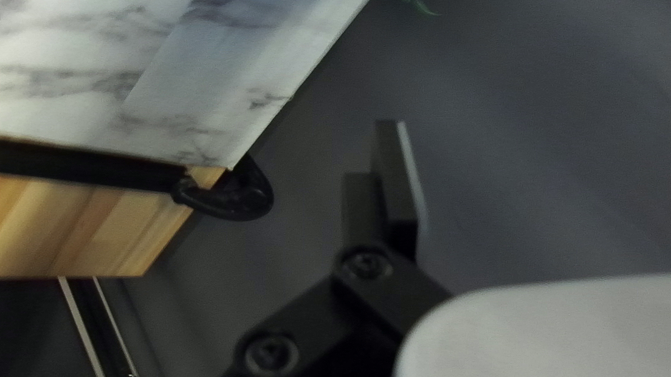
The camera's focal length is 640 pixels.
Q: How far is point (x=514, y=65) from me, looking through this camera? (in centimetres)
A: 52.5 cm
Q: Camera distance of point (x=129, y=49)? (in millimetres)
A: 448 mm
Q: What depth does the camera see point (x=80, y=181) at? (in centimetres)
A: 50.9 cm
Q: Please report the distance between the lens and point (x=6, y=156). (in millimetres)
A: 456 mm
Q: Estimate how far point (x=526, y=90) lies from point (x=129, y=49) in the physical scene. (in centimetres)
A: 31.0 cm
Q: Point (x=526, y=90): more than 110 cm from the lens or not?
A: no
